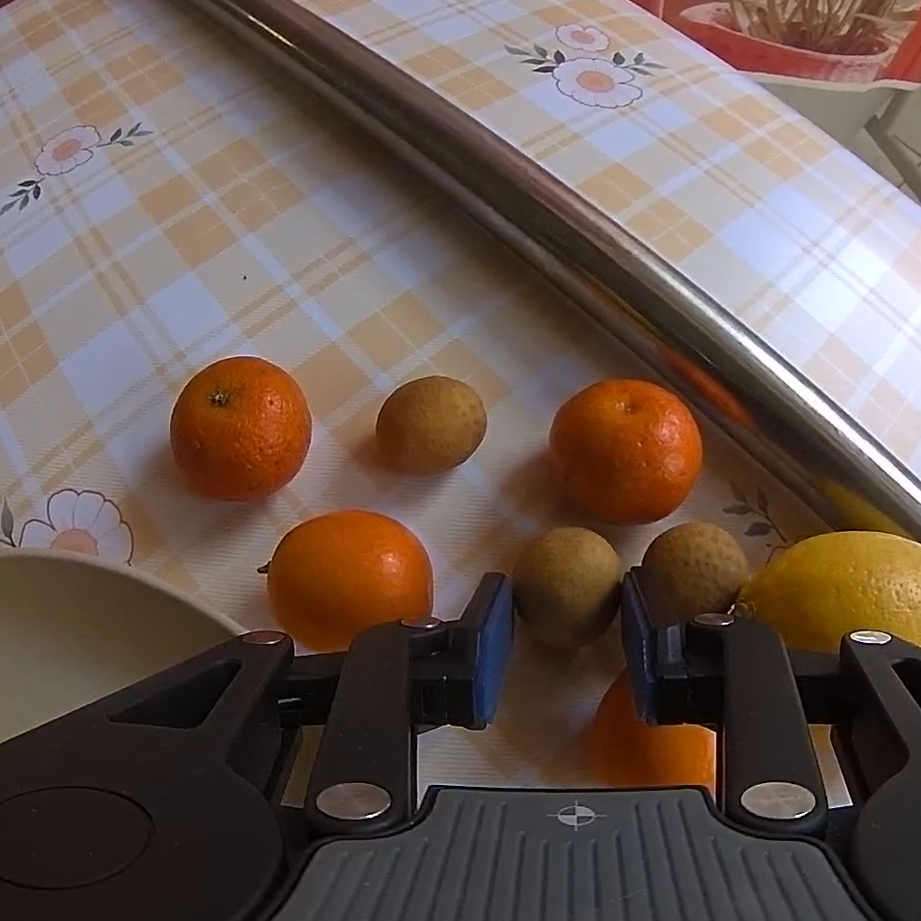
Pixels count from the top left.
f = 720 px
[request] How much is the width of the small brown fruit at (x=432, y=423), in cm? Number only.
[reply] 3.0
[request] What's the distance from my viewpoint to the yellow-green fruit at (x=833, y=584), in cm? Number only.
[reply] 14.9
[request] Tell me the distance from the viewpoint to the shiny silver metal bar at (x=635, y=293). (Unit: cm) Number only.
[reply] 20.8
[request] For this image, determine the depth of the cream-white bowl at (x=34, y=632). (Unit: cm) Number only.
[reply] 14.0
